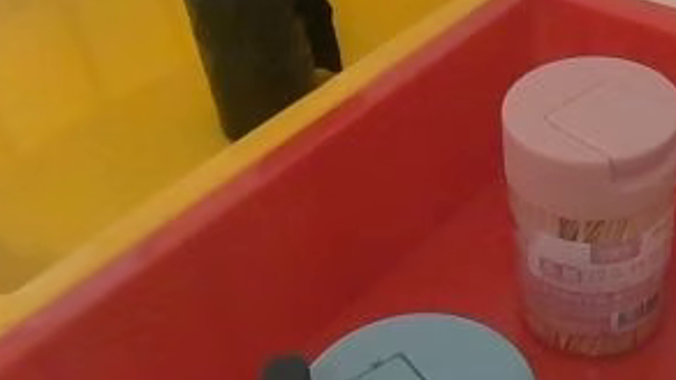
check: width of the pink jar < 7 centimeters? True or false?
Answer:
True.
What is the true length of the pink jar, not its size in pixels in centimetres? Round it. Digits only.
Answer:
9
Say the depth of the pink jar. I need it in centimetres. Round it. Digits only.
Answer:
24
